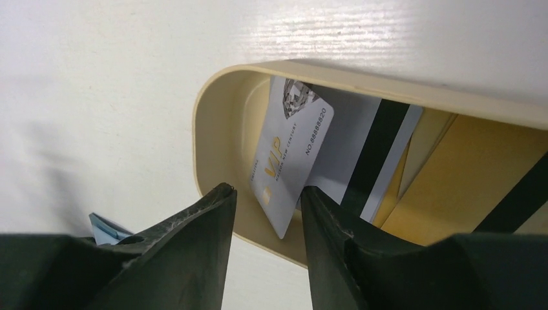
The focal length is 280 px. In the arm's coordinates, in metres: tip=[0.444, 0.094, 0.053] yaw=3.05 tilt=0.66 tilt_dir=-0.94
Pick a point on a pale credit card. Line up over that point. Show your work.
Pale credit card: pixel (299, 113)
Spot straight below the gripper: (275, 180)
Offset right in the picture ≈ 0.013 m
Offset up in the picture ≈ 0.040 m
Picture right, in the arm's axes = (cos(yaw), sin(yaw)) = (cos(3.05), sin(3.05)) = (-0.996, 0.091)
Picture up, in the arm's axes = (-sin(yaw), cos(yaw)) = (-0.091, -0.996)
Move = offset right × picture right + offset up × picture up = 0.013 × (-0.996, 0.091) + 0.040 × (-0.091, -0.996) = (-0.017, -0.039) m
Target = tip + move = (0.444, 0.094) + (-0.017, -0.039) = (0.427, 0.055) m
Distance to move = √((-0.017)² + (-0.039)²) = 0.043 m
Lined up before moving (within 0.02 m)? 0.043 ≥ 0.02, so no
